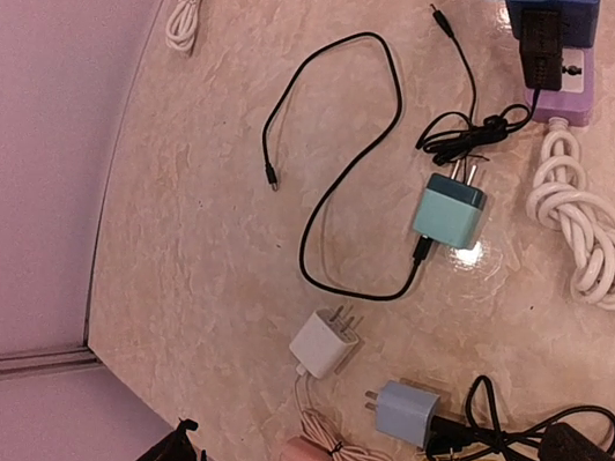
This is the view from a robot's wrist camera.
**Question:** Suppose this picture is shown in an ordinary, unmirrored preview. Does the purple power strip appear on the left or right side of the plug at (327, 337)?
**Answer:** right

**Question:** Is it wrong to say that the purple power strip sits right of the plug from the camera's point of view?
**Answer:** no

